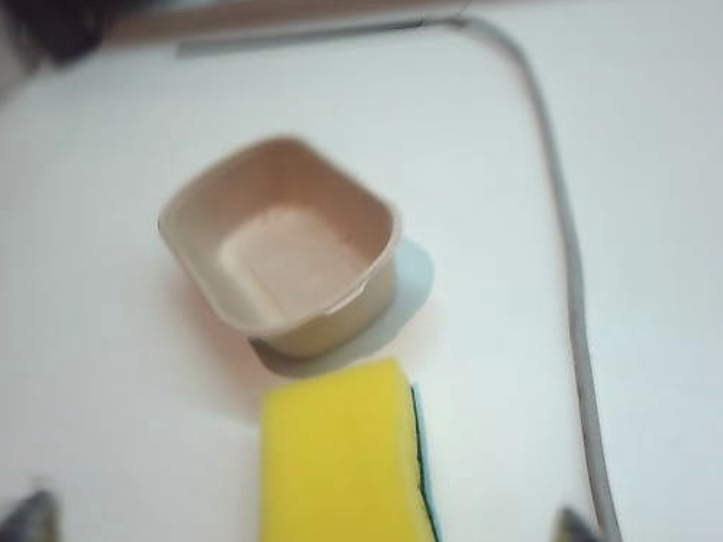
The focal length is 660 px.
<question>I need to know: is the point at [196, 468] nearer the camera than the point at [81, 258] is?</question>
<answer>Yes.</answer>
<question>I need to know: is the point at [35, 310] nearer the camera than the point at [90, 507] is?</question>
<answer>No.</answer>
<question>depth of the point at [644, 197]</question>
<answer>35.9cm.</answer>
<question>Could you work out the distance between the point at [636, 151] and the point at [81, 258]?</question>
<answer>44.9cm.</answer>
